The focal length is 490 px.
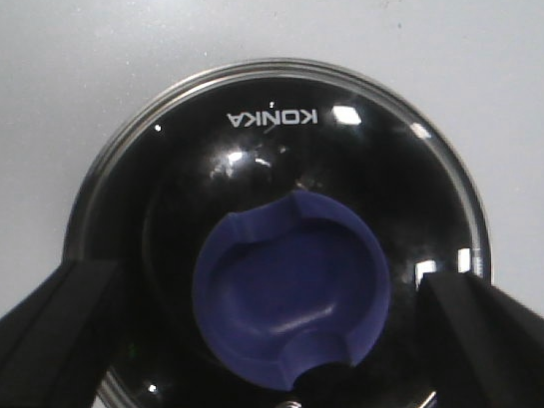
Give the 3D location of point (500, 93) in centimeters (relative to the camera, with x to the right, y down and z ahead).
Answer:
(13.6, -6.6, 29.2)

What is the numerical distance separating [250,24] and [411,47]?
97mm

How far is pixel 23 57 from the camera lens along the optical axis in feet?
0.932

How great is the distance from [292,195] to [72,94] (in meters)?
0.189

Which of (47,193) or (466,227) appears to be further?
(47,193)

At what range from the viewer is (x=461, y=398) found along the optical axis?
0.277 ft

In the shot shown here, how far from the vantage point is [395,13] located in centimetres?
29.0

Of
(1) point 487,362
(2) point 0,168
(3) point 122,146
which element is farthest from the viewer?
(2) point 0,168

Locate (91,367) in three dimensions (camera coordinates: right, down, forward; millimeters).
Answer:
(-32, 29, 89)

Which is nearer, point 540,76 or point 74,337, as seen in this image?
point 74,337

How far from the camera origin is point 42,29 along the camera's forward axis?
0.932 feet

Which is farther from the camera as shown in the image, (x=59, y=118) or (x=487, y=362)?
(x=59, y=118)

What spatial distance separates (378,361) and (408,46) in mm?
187

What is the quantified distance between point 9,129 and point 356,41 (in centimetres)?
21.0

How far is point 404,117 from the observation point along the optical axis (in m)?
0.198

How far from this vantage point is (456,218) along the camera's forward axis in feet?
0.656

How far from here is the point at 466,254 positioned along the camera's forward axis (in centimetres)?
20.0

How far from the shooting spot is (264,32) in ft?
0.944

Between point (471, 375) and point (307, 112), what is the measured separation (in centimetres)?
13.1

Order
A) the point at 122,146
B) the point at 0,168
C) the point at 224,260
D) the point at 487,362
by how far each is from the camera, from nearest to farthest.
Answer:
1. the point at 487,362
2. the point at 224,260
3. the point at 122,146
4. the point at 0,168

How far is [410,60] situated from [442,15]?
3.3 cm

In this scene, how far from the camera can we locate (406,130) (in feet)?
0.646

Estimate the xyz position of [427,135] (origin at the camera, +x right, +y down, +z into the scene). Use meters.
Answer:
(0.063, -0.028, 0.199)
